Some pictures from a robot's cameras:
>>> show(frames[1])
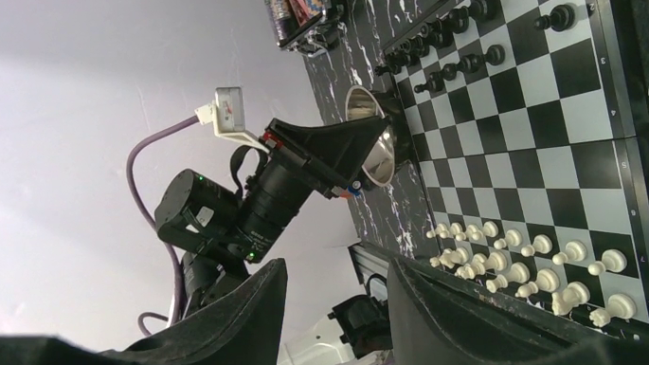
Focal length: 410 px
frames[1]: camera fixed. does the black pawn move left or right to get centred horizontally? left
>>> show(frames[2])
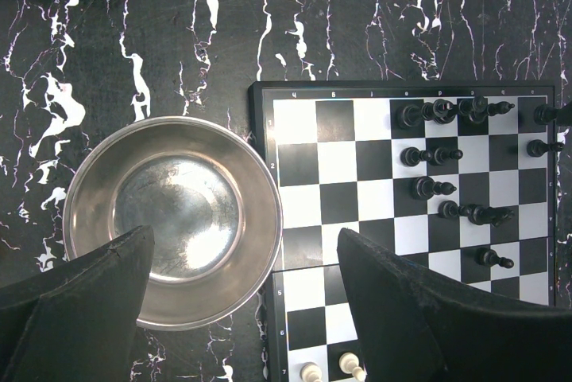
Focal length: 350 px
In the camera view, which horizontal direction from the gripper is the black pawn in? right
